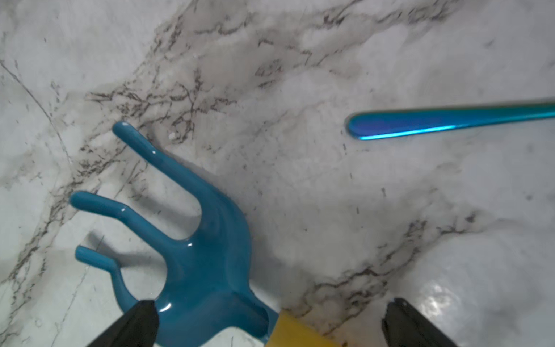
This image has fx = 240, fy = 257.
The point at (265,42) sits 13 cm from the camera.
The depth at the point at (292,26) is 12 cm.
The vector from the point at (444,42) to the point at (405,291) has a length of 10 cm.
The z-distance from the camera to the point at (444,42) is 11 cm.
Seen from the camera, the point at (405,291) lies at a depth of 11 cm.
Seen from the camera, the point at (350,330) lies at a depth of 11 cm.
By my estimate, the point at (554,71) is 10 cm from the camera.
